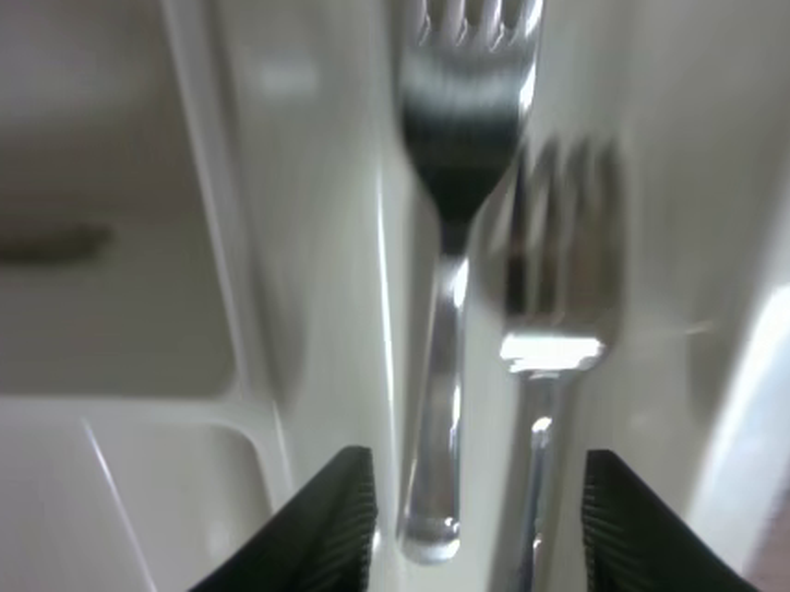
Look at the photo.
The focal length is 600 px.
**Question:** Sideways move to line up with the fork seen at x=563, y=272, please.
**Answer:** Right: 1.9 centimetres.

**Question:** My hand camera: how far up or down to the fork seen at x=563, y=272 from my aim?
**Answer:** Up: 1.7 centimetres.

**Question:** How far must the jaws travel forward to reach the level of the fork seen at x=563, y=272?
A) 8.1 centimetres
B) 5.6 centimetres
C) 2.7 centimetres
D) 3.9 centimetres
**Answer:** D

